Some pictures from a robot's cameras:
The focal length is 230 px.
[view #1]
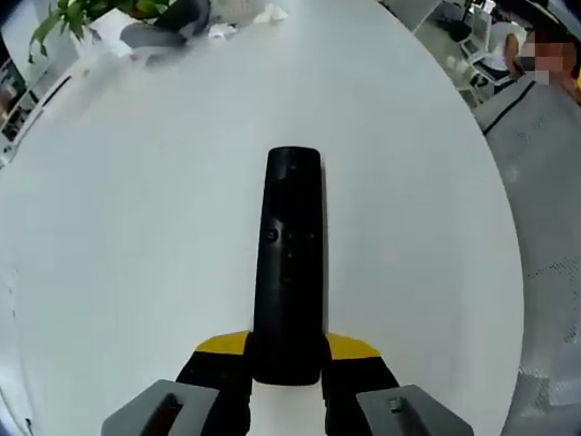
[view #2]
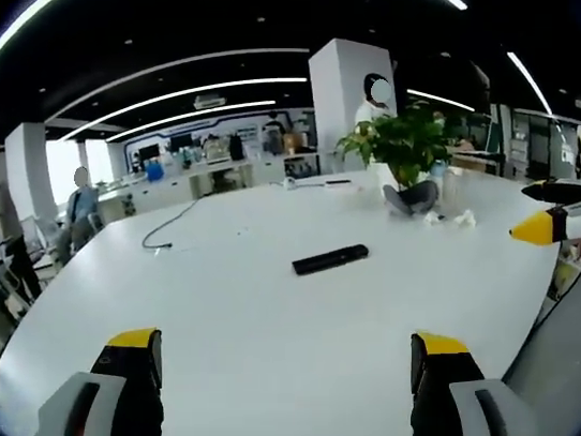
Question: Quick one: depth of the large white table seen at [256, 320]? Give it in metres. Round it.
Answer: 0.29 m

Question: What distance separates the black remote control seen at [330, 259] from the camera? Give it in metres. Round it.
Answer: 0.41 m

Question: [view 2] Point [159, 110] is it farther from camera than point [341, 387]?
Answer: Yes

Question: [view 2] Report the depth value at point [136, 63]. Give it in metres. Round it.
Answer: 2.12 m

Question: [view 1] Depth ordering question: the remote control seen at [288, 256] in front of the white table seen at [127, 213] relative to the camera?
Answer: Yes

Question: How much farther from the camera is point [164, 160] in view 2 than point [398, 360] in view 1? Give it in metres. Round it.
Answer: 2.85 m

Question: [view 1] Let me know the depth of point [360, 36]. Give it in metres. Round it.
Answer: 0.26 m

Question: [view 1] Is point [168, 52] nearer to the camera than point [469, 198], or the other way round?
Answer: Point [469, 198]

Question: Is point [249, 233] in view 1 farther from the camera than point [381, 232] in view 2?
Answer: No

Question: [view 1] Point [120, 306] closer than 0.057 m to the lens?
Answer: No

